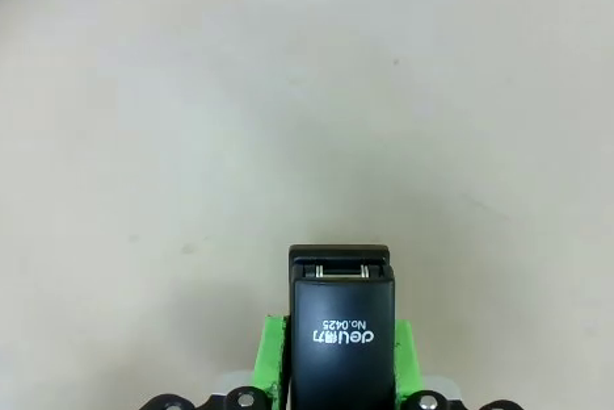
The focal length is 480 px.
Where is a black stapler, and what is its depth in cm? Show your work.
Pixel: (341, 384)
Opposite edges: (289, 373), (394, 373)
Size in pixels = 394 - 289 = 105 px
Real size ≈ 2.7 cm
Distance = focal length * real size / size in pixels = 480 * 2.7 / 105 = 12.3 cm
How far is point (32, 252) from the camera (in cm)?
22.3
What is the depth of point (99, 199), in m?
0.22
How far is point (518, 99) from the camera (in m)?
0.21
